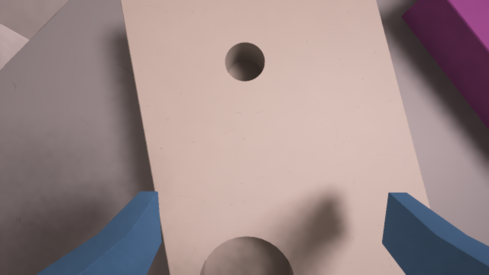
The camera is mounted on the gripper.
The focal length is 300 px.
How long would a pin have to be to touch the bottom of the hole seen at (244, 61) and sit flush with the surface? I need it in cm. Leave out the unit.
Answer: 2.3
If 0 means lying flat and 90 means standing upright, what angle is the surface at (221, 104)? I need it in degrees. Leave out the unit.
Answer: 0
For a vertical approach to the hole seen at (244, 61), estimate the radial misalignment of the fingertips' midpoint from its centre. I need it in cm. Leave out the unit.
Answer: 6.6
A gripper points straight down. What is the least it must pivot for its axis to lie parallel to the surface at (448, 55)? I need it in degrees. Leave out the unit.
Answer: 0
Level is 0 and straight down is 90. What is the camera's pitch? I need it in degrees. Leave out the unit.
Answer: 85
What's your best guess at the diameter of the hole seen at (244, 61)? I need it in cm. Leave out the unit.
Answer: 1.8
